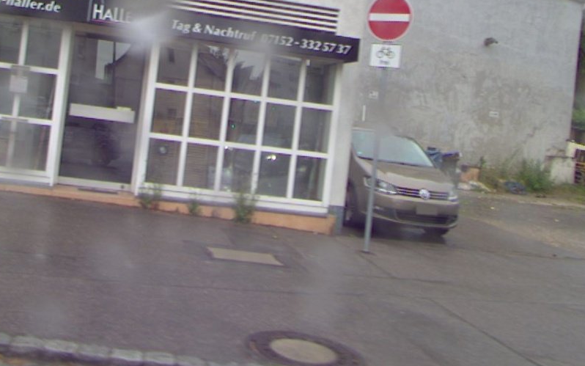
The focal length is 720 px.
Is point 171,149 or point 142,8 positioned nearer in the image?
point 142,8

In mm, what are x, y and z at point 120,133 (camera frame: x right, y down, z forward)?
(-3487, -951, 14379)

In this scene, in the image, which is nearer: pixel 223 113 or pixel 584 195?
pixel 223 113

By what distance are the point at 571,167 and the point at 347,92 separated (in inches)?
637

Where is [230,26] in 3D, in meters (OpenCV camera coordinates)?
(-0.85, -2.07, 9.74)

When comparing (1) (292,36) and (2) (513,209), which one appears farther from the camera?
(2) (513,209)

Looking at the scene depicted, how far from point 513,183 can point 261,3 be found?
1513 cm

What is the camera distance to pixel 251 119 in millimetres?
10888

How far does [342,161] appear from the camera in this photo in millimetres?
11027

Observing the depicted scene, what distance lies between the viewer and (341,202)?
11.0 metres

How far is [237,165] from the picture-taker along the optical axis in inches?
429

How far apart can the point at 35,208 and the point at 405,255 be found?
4.87m

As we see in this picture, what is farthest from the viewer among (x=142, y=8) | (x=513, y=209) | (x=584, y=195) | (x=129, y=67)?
(x=584, y=195)

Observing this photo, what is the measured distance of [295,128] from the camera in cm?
1040

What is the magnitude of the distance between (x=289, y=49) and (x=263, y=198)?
6.67 feet

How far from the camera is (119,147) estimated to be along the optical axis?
14.7m

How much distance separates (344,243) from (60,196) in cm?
389

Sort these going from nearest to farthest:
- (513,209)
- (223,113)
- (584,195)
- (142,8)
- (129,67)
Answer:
(142,8) → (223,113) → (129,67) → (513,209) → (584,195)

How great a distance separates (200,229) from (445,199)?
4090 millimetres

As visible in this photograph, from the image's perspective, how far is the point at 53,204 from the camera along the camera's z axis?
9102 millimetres

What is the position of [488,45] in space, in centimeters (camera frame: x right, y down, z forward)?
(615, -422, 2347)

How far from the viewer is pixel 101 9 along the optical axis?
8994mm

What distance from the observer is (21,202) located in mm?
8770
